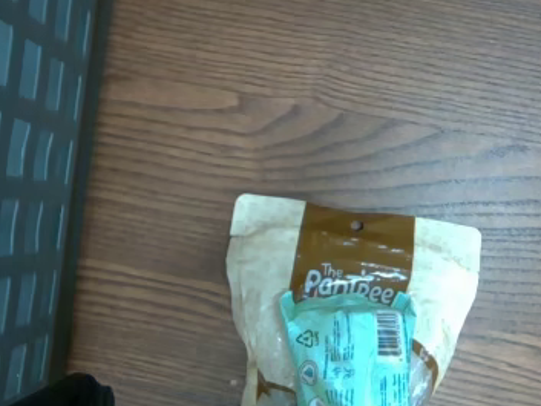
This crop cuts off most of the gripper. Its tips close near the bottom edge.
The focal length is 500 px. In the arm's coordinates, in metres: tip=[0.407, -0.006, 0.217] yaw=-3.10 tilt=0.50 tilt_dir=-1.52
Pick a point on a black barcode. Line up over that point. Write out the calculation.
Black barcode: at (390, 317)
Going straight down, the gripper lands at: (345, 302)
Offset right in the picture ~ 0.025 m
Offset up in the picture ~ -0.009 m
Picture right, in the arm's axes = (cos(yaw), sin(yaw)) = (cos(-3.10), sin(-3.10)) = (-0.999, -0.042)
Picture up, in the arm's axes = (-sin(yaw), cos(yaw)) = (0.042, -0.999)
Move = offset right * picture right + offset up * picture up = 0.025 * (-0.999, -0.042) + (-0.009) * (0.042, -0.999) = (-0.025, 0.008) m
New position = tip + move = (0.407, -0.006) + (-0.025, 0.008) = (0.382, 0.002) m
Distance to move = sqrt((-0.025)**2 + 0.008**2) = 0.026 m
Lined up already (within 0.02 m)? 0.026 >= 0.02, so no
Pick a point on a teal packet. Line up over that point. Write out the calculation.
Teal packet: at (348, 331)
Going straight down, the gripper lands at: (345, 302)
Offset right in the picture ~ 0.001 m
Offset up in the picture ~ -0.015 m
Picture right, in the arm's axes = (cos(yaw), sin(yaw)) = (cos(-3.10), sin(-3.10)) = (-0.999, -0.042)
Picture up, in the arm's axes = (-sin(yaw), cos(yaw)) = (0.042, -0.999)
Move = offset right * picture right + offset up * picture up = 0.001 * (-0.999, -0.042) + (-0.015) * (0.042, -0.999) = (-0.002, 0.015) m
New position = tip + move = (0.407, -0.006) + (-0.002, 0.015) = (0.405, 0.009) m
Distance to move = sqrt((-0.002)**2 + 0.015**2) = 0.015 m
Lined up already (within 0.02 m)? 0.015 < 0.02, so yes
